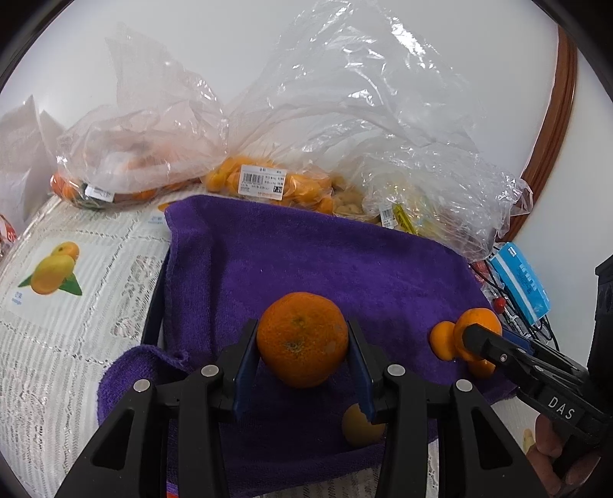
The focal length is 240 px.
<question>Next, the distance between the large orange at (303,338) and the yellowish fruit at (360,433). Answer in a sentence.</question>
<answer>It comes to 69 millimetres.</answer>
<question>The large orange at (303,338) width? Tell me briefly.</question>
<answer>Around 42 millimetres, I'd say.</answer>
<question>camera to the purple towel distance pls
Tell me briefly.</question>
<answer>Roughly 199 millimetres from the viewpoint.</answer>
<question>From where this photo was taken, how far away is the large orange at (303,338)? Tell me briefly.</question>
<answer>Around 95 millimetres.</answer>
